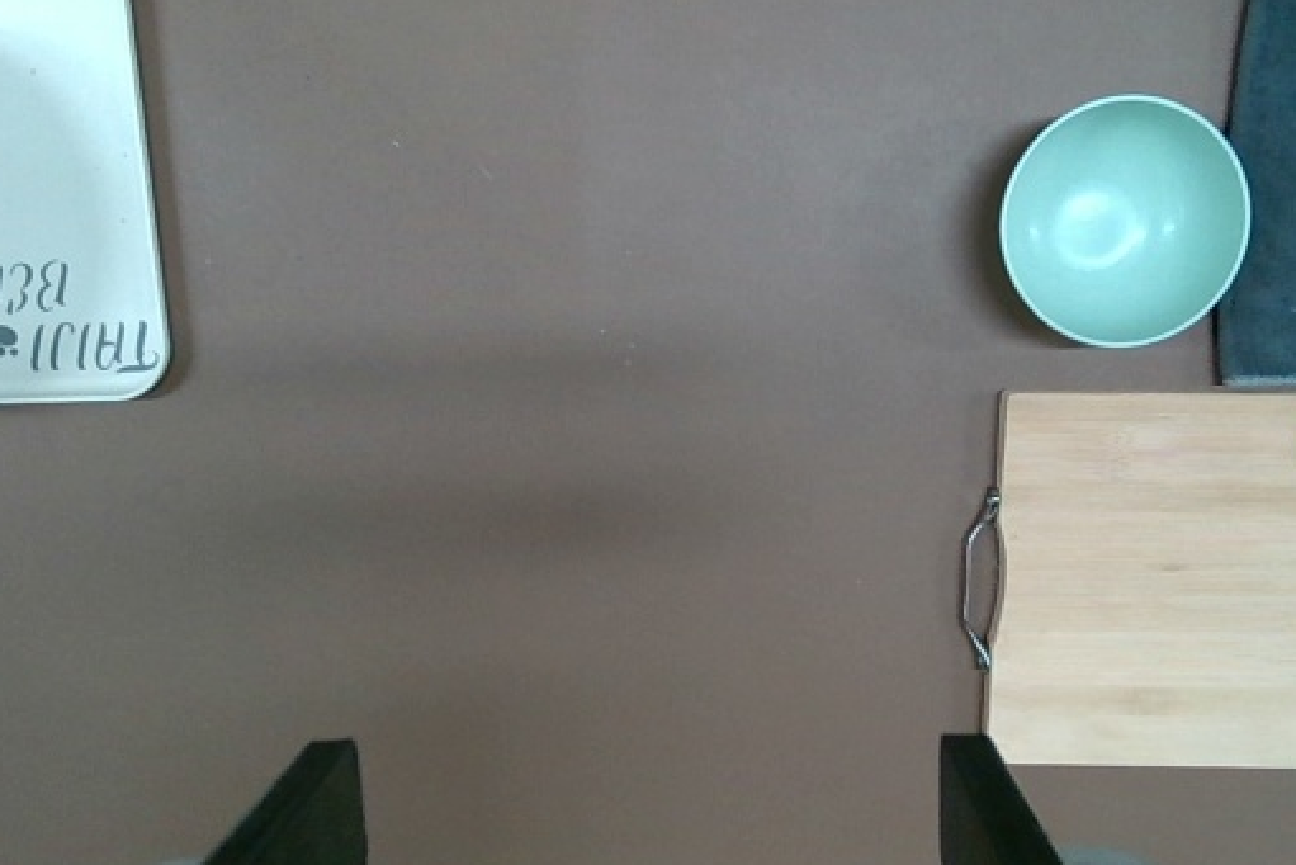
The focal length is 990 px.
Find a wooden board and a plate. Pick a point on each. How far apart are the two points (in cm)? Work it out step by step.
Wooden board: at (1195, 612), depth: about 59.6 cm
Plate: at (34, 295), depth: about 59.1 cm
Gap across the image: about 73.4 cm
Depth gap = 59.6 - 59.1 = 0.5 cm
Straight-line distance = sqrt(gap across the image^2 + depth gap^2) = sqrt(73.4^2 + 0.5^2) = 73.4 cm
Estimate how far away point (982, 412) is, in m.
0.590
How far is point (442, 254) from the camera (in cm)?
58.3
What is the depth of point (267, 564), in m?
0.616
